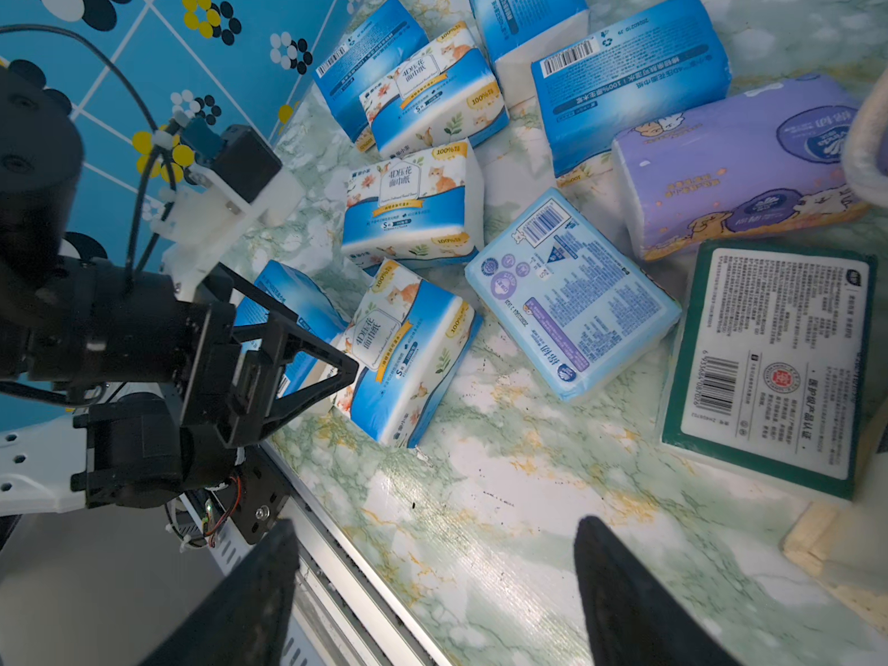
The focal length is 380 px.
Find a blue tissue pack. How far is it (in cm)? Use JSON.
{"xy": [580, 308], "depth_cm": 27.8}
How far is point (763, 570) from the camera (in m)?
0.25
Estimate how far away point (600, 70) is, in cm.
31.3
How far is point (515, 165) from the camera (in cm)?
39.6
